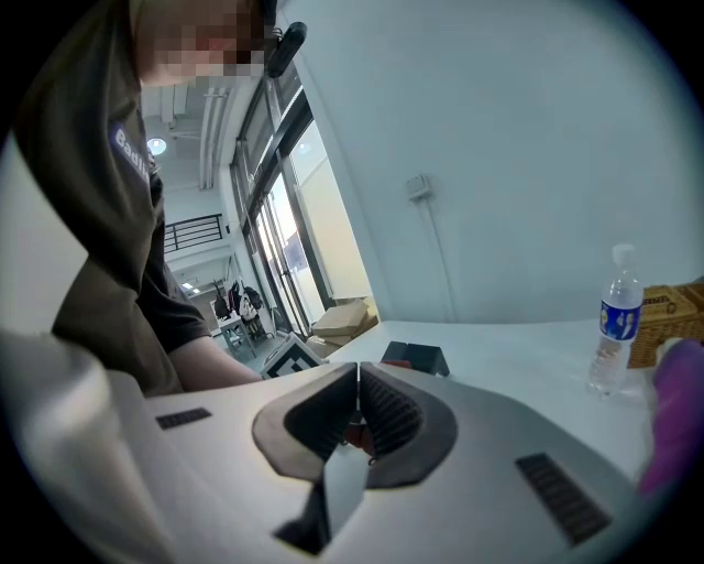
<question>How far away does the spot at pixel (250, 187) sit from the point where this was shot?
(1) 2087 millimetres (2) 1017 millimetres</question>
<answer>(1) 2087 millimetres</answer>
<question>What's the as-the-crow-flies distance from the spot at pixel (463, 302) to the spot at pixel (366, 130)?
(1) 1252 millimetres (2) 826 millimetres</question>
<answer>(2) 826 millimetres</answer>
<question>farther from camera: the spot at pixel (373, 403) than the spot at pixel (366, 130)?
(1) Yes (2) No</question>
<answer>(2) No</answer>
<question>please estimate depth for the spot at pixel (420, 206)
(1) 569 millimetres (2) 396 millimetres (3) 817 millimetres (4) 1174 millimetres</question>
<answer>(1) 569 millimetres</answer>
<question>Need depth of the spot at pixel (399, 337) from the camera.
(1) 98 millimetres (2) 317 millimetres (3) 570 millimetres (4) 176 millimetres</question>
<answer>(3) 570 millimetres</answer>
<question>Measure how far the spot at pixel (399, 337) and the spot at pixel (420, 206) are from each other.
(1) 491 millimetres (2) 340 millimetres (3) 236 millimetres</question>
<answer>(1) 491 millimetres</answer>
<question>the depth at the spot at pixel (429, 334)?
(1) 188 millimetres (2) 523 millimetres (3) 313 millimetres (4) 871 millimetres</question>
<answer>(2) 523 millimetres</answer>
